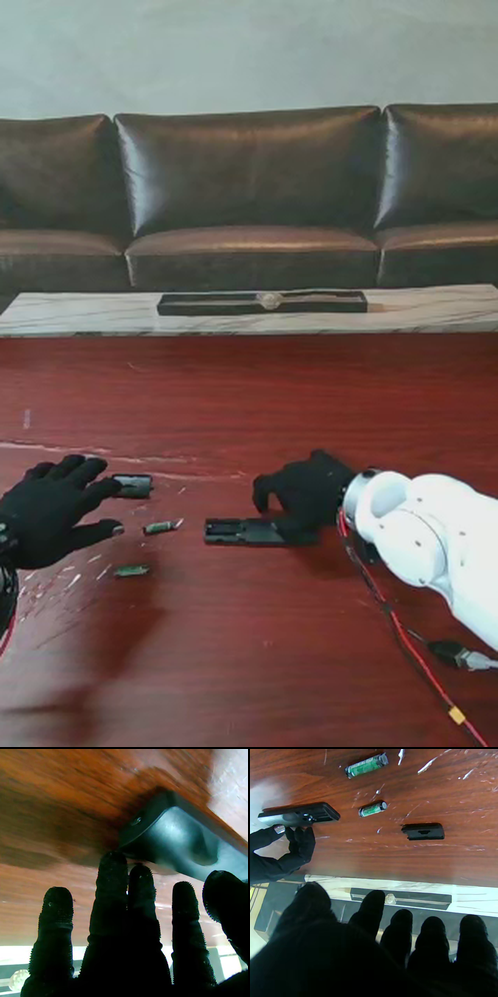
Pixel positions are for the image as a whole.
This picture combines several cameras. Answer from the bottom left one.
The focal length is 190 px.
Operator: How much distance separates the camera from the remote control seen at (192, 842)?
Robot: Depth: 3.5 in.
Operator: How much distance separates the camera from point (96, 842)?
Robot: Depth: 4.2 in.
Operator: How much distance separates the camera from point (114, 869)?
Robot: Depth: 3.8 in.
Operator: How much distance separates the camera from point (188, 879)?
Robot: Depth: 6.2 in.
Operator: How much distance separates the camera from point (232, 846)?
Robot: Depth: 3.8 in.
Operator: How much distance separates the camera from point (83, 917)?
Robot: Depth: 9.5 in.
